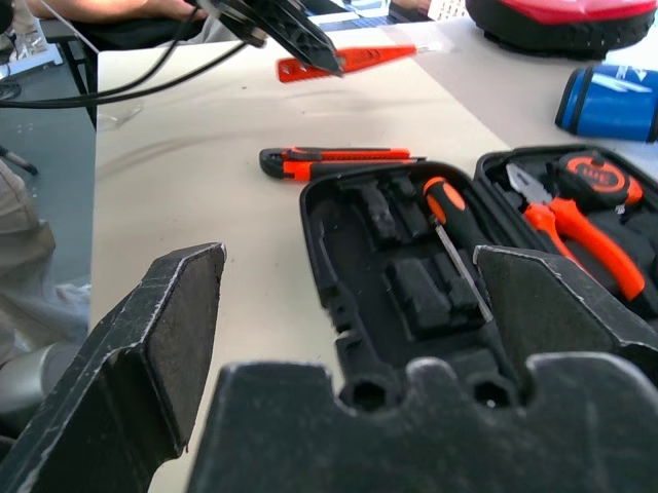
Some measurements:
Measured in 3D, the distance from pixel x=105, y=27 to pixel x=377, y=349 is 100 cm.
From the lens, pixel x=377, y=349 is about 22 cm away.
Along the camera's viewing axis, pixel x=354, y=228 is 29 cm out.
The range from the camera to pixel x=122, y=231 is 29 cm.
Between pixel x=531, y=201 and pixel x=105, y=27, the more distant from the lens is pixel x=105, y=27.
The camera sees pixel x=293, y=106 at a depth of 41 cm.
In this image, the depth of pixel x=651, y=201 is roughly 29 cm.
